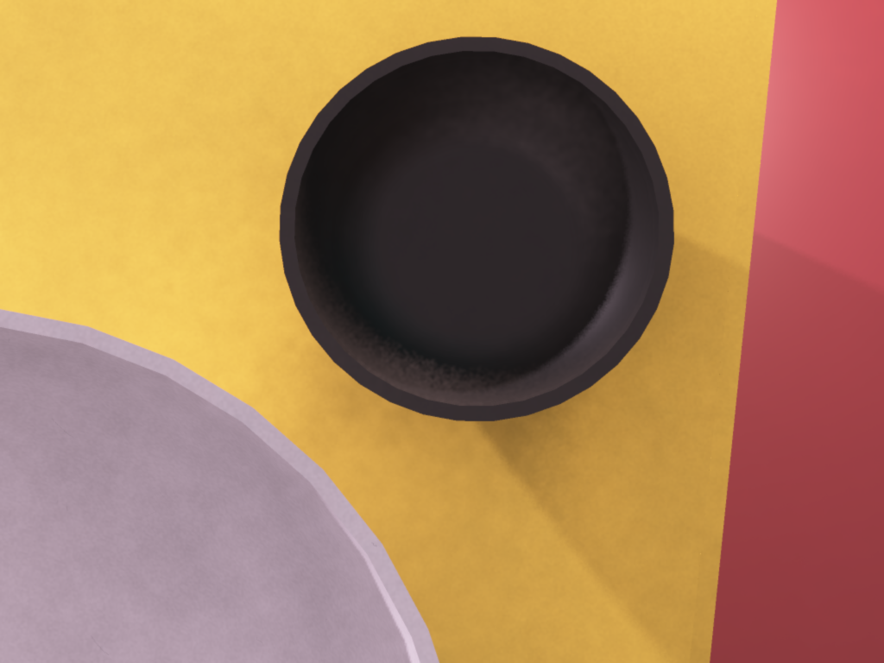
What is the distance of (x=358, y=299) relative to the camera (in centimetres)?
35.1

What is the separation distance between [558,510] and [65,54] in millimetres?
142

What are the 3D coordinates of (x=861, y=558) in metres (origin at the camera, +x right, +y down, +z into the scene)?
(0.192, 0.104, 0.791)

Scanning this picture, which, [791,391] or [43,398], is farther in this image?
[791,391]

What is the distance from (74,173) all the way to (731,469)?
49.2 centimetres

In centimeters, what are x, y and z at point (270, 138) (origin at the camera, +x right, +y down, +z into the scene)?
(-3.6, -4.1, 36.5)

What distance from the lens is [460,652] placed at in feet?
1.138

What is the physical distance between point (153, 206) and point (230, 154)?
0.020 meters

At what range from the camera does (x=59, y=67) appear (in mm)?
368

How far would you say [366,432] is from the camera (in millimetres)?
355

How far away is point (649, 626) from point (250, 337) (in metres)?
0.100

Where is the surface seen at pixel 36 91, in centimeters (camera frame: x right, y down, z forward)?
(-8.6, -5.1, 36.7)

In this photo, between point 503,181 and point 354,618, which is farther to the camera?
point 503,181

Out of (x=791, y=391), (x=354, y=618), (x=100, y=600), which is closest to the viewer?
(x=354, y=618)

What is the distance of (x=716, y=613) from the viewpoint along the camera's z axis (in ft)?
2.582

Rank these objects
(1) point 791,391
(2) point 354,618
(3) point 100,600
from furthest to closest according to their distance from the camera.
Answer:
(1) point 791,391 > (3) point 100,600 > (2) point 354,618

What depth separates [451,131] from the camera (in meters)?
0.359

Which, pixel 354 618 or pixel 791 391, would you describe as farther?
pixel 791 391

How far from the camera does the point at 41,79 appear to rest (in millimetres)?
368

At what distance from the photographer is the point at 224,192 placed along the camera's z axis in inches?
14.31

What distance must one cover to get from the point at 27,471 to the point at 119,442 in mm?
23

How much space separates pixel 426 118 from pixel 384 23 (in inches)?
1.07

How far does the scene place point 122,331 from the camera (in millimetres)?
358
